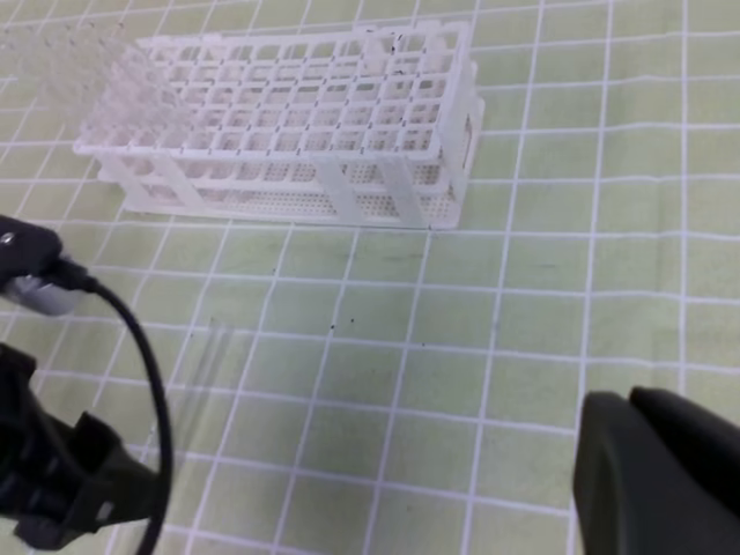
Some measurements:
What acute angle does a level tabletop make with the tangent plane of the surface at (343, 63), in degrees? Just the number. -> 3
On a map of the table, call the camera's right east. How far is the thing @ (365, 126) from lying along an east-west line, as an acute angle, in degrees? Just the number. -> 15
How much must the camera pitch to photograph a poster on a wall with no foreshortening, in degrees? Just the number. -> 55
